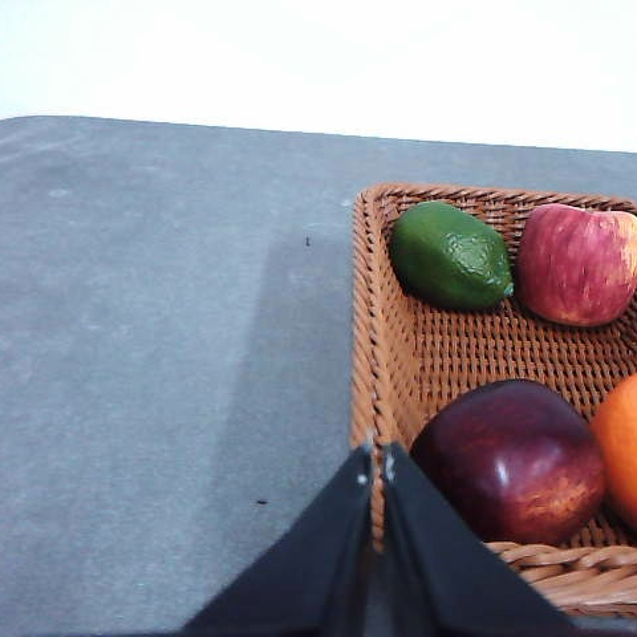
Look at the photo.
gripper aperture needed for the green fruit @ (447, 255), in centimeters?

Approximately 5.6 centimeters.

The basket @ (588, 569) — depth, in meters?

Its depth is about 0.165 meters.

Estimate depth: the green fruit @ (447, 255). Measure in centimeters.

Maybe 34.6 centimeters.

